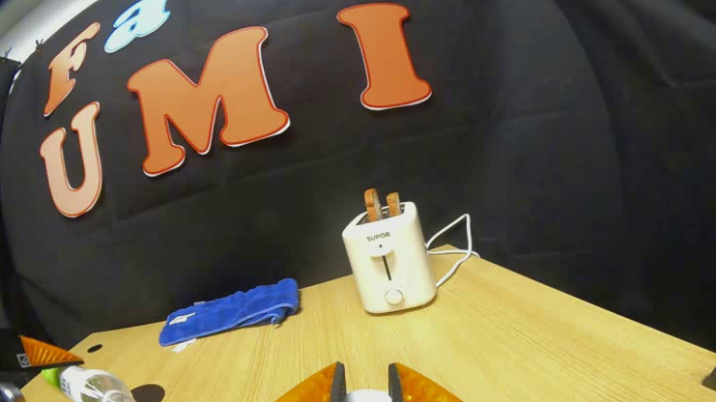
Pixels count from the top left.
**Question:** Rotate the picture 90 degrees clockwise: which edge, top or bottom, is the folded blue cloth at column 232, row 311 now closer to?
**Answer:** top

**Question:** Assuming grippers parked at each side edge of the image and the closer one picks things up, will the right gripper pick up the folded blue cloth at column 232, row 311?
**Answer:** no

